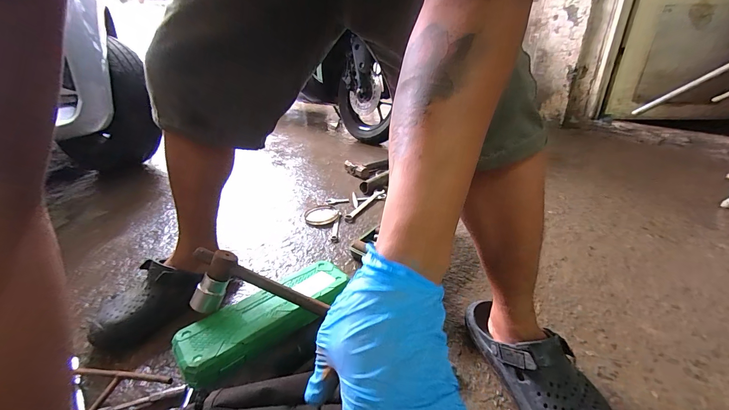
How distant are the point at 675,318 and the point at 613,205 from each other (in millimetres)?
496

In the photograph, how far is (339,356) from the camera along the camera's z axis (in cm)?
20.1

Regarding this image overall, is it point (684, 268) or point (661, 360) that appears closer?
point (661, 360)

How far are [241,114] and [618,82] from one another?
1979 millimetres

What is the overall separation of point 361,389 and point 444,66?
0.218 m

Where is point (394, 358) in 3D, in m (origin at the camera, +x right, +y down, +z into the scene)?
(0.018, 0.093, 0.193)

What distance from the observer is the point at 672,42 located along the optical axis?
1.544 m

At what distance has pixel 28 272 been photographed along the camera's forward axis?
0.160 meters

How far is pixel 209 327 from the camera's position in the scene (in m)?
0.487

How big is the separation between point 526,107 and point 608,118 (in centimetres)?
187.5

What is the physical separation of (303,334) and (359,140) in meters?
1.339

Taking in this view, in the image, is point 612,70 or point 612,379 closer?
point 612,379

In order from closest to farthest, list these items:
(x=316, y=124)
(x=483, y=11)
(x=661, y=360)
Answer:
(x=483, y=11) < (x=661, y=360) < (x=316, y=124)

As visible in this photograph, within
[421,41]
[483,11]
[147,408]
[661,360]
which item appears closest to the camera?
[483,11]

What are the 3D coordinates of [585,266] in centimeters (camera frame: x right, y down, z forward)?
(52.1, 14.6, 75.2)

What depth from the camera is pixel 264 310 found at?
1.704ft

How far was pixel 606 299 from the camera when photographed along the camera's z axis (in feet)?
2.191

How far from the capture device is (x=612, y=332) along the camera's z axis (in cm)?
59.3

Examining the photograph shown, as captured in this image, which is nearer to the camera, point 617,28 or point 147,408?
point 147,408

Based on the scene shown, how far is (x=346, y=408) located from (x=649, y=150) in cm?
213.6

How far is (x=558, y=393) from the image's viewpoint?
0.425 metres

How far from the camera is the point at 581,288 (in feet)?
2.266

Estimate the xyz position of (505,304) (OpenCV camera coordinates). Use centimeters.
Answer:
(20.7, 14.6, 46.7)
